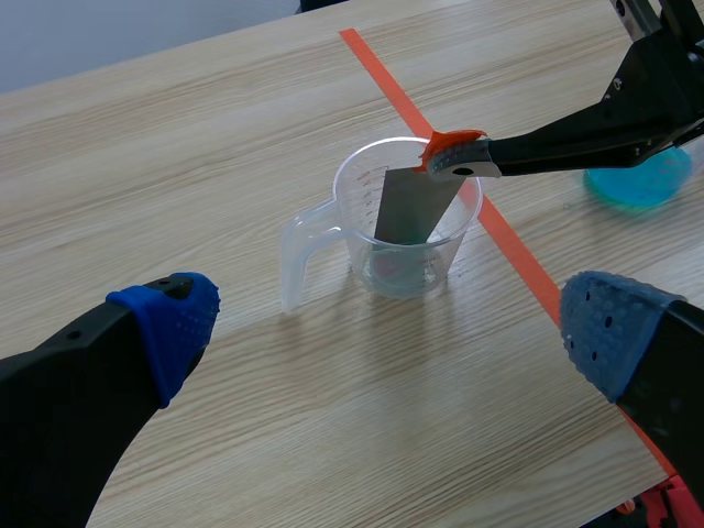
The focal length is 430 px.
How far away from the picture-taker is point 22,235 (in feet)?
1.24

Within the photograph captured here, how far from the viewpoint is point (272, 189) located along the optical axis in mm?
393

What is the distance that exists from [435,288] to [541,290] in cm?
8.1

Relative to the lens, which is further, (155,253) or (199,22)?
(199,22)

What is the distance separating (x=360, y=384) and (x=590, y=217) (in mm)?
238

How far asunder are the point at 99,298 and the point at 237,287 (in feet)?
0.36

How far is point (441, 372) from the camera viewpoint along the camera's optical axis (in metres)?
0.30

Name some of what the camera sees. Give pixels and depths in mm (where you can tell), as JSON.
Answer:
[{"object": "clear beaker", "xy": [400, 227]}, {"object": "grey metal sheet", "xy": [414, 204], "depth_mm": 273}]

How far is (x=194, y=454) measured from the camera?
0.28 meters

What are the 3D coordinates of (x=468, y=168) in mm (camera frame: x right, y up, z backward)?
(57, 53, -219)

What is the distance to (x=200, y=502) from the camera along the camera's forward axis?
266mm

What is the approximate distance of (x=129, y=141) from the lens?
433 millimetres

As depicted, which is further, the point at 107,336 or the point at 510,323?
the point at 510,323

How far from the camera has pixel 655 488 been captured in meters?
0.26

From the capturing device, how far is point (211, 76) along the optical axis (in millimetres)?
482

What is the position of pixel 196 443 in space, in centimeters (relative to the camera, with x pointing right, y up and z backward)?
(-10.5, -11.4, -28.4)

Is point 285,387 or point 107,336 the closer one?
point 107,336

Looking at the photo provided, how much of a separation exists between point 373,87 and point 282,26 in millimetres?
165
